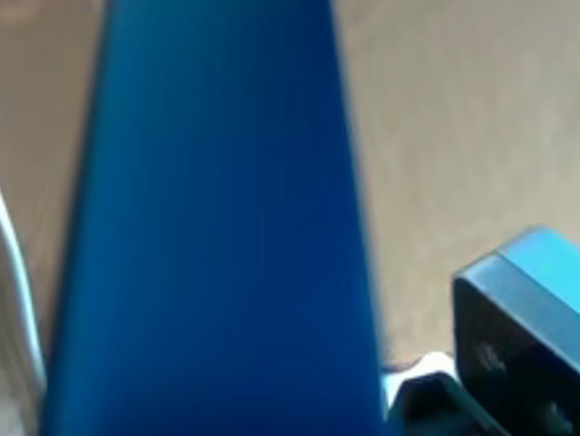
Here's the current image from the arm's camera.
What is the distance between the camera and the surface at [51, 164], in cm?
Somewhere near 66.9 centimetres.

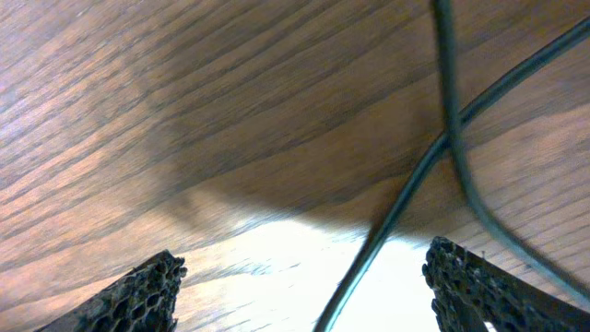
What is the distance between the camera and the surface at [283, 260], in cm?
Somewhere near 11.9 centimetres.

